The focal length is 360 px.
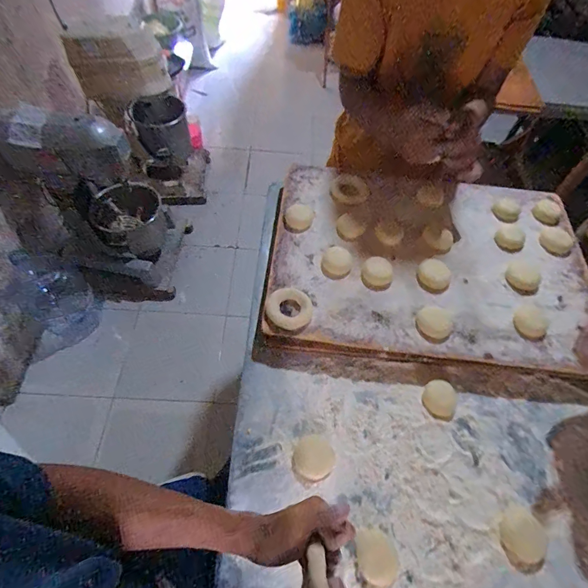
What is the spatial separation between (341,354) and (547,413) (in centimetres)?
34.8

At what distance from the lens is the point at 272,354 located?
591mm

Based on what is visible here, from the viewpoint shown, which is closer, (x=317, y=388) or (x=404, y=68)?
(x=317, y=388)

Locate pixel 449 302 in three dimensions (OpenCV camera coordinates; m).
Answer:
(0.274, 0.014, 0.626)

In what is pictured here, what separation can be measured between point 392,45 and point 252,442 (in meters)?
0.841

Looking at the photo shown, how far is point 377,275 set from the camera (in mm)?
644

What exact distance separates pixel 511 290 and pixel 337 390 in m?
0.373

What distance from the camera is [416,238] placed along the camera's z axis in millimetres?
689

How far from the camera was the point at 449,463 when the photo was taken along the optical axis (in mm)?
532

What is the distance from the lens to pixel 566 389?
601mm

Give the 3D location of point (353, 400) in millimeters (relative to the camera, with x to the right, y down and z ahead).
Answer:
(96, 172, 575)

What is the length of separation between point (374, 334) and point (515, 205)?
1.467 ft

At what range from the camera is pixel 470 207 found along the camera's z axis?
73.8 cm

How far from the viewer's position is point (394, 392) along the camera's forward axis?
584mm

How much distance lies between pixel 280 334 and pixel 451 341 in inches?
11.11

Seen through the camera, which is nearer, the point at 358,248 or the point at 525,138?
the point at 358,248

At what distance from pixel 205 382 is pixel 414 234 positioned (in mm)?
635

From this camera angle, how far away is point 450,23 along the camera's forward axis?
0.745 meters

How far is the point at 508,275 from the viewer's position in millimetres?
668

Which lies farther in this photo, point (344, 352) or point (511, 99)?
point (511, 99)

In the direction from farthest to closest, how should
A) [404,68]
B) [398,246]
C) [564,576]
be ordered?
[404,68] > [398,246] > [564,576]

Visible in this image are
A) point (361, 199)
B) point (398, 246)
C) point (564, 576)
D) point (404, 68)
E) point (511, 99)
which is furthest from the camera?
point (511, 99)

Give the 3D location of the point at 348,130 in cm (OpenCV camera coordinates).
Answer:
(14.3, -43.1, 94.0)
